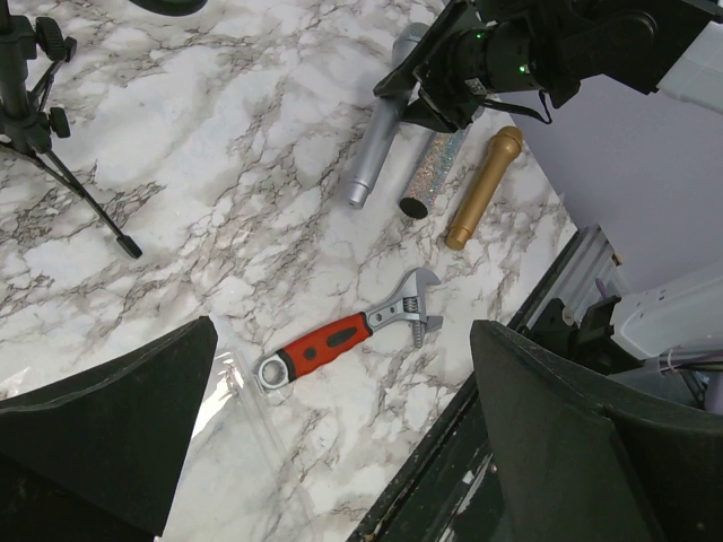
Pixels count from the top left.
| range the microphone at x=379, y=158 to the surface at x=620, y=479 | 434 millimetres |
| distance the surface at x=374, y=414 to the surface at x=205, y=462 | 178 millimetres |
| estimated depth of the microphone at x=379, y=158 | 470 millimetres |
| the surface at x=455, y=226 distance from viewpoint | 583 millimetres |
